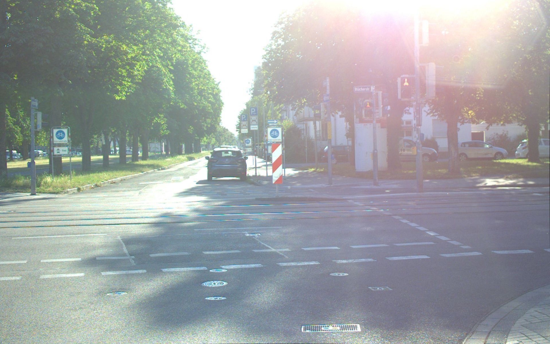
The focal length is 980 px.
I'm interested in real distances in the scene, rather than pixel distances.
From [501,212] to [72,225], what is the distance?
7.95m

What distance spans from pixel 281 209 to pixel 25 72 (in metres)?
23.9

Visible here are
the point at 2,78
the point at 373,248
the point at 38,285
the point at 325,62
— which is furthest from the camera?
the point at 325,62

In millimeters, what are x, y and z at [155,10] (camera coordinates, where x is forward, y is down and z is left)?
(50479, -8053, 6027)

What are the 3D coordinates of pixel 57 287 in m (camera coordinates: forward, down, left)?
(10.65, 1.28, 2.34)

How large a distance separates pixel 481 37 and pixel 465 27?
42.0 inches

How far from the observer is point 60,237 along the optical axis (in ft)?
51.5

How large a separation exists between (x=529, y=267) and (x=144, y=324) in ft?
17.1

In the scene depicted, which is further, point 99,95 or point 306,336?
point 99,95

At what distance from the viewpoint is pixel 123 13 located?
4691 centimetres

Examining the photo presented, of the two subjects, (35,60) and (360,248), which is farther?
(35,60)

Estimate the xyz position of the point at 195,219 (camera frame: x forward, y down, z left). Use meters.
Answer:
(18.59, 0.95, 1.47)

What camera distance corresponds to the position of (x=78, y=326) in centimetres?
847

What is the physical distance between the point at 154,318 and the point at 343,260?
13.1 ft

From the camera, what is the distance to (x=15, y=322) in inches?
343

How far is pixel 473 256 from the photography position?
1248cm

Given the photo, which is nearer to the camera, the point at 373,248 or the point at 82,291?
the point at 82,291

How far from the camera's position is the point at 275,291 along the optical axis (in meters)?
10.3

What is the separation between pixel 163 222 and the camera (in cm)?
1812

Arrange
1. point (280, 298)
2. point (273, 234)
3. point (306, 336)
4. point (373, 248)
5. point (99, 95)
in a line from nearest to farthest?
point (306, 336) < point (280, 298) < point (373, 248) < point (273, 234) < point (99, 95)

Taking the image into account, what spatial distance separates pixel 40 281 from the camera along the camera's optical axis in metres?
11.2

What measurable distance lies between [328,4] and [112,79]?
12882mm

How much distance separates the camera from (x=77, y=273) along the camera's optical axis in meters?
11.7
